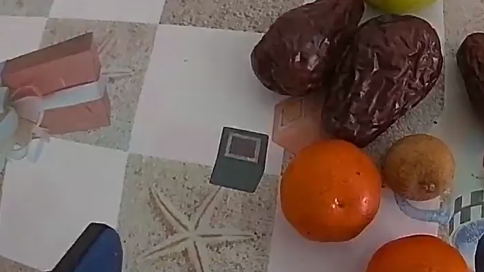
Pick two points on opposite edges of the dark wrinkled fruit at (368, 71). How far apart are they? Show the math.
Real size ≈ 3.3 cm
Endpoints: (342, 54), (417, 104)
Apparent size = sqrt((417 - 342)^2 + (104 - 54)^2) = 90 px
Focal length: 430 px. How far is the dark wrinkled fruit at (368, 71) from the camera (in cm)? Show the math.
Distance from the camera = focal length * real size / apparent size = 430 * 3.3 / 90 = 15.8 cm
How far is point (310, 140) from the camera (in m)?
0.17
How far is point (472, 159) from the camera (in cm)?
16.5
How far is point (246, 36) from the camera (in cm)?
18.4
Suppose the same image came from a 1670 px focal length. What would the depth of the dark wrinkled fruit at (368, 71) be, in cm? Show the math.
Distance from the camera = focal length * real size / apparent size = 1670 * 3.3 / 90 = 61.2 cm
